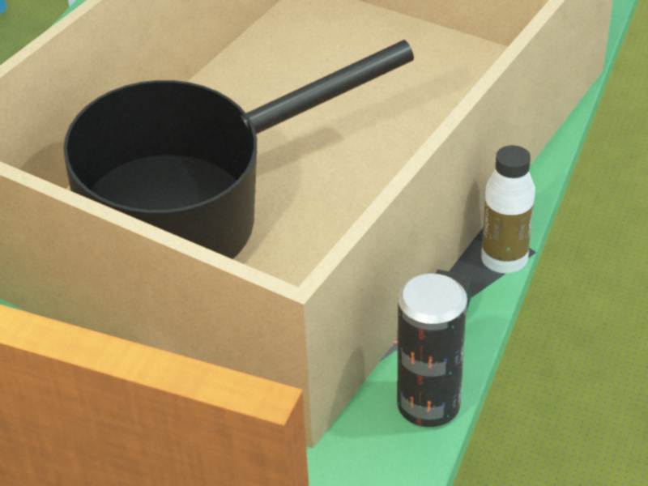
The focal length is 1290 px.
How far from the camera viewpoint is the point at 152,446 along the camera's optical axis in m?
0.57

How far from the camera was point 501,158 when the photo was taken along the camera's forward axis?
1121mm

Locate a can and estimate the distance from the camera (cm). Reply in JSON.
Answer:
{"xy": [430, 349], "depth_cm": 99.2}

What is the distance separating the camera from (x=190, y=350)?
1.06 meters

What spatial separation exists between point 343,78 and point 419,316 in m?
0.30

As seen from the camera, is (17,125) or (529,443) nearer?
(17,125)

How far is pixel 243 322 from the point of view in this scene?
0.99 m

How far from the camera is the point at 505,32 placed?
144.0cm

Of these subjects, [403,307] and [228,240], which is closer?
[403,307]

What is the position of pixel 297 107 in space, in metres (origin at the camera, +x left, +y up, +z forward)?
(0.024, 0.124, 1.172)

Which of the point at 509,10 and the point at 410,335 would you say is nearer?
the point at 410,335

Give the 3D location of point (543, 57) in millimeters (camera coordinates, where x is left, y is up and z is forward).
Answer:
(-207, 176, 1217)

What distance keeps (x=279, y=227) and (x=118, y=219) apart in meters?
0.26

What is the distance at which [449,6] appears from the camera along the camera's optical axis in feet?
4.79

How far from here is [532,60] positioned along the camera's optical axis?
119.3 centimetres

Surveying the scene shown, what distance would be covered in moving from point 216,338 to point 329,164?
1.097ft

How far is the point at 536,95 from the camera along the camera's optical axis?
4.072 feet

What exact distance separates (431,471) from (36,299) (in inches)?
15.28
